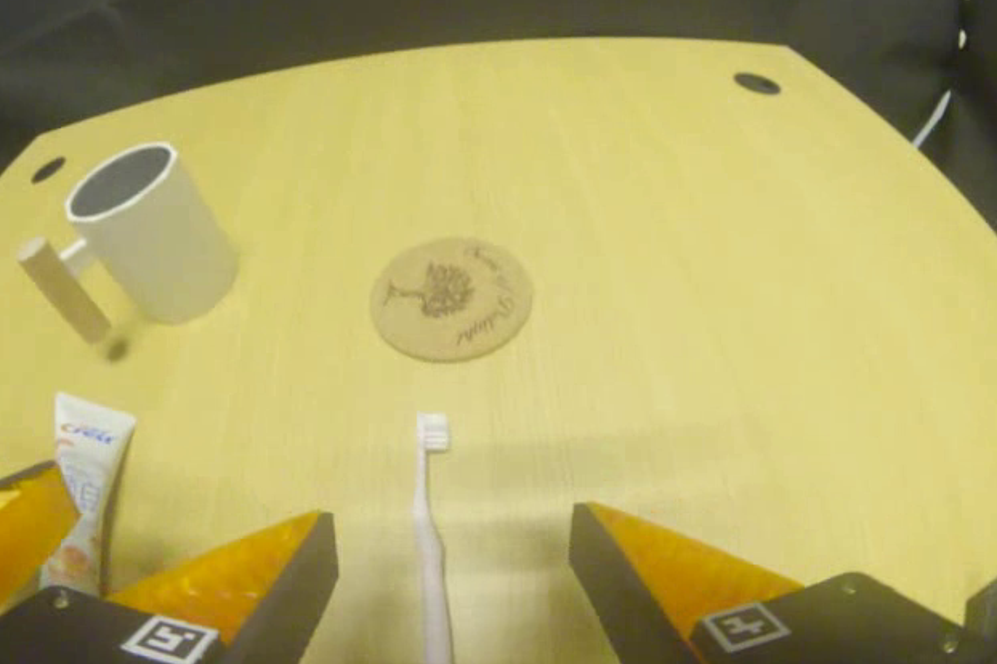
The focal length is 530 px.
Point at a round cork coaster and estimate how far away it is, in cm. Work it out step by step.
Location: (456, 283)
Edge pixels: (372, 299), (531, 299)
Size in pixels = 531 - 372 = 159 px
Real size ~ 9.2 cm
Distance from the camera = focal length * real size / size in pixels = 530 * 9.2 / 159 = 30.7 cm
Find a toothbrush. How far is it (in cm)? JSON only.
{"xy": [435, 435], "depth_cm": 24.6}
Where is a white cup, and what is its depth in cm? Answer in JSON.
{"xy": [143, 218], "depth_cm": 24.2}
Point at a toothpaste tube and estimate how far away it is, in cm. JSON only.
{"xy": [93, 432], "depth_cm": 25.0}
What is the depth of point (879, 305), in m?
0.241
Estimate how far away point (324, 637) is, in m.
0.183
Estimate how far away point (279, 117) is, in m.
0.499
